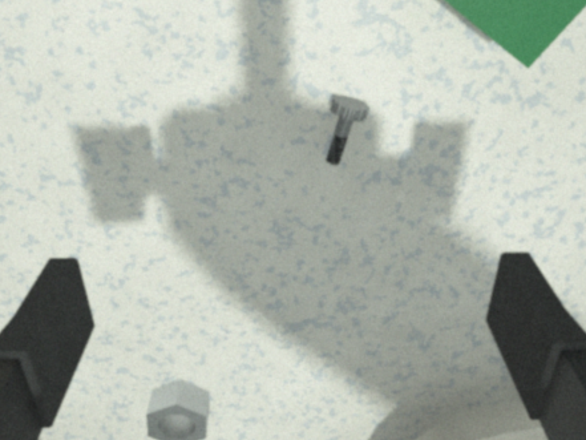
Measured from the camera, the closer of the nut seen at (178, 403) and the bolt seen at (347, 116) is the bolt.
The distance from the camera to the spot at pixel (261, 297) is 222 mm.
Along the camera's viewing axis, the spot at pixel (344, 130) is 175 mm out.
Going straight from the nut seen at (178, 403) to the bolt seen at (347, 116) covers 144 mm.
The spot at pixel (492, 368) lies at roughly 248 mm from the camera.
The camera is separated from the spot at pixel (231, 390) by 251 mm.
